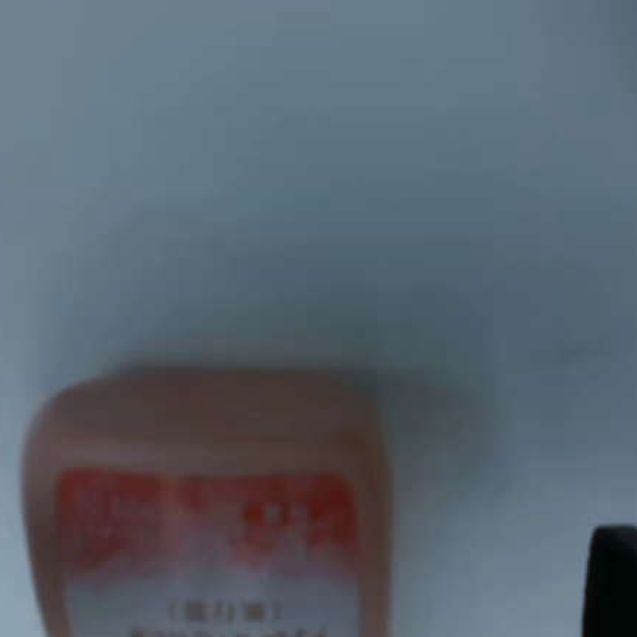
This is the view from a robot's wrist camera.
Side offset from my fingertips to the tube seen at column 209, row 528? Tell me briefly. From here, 0.8 cm to the left.
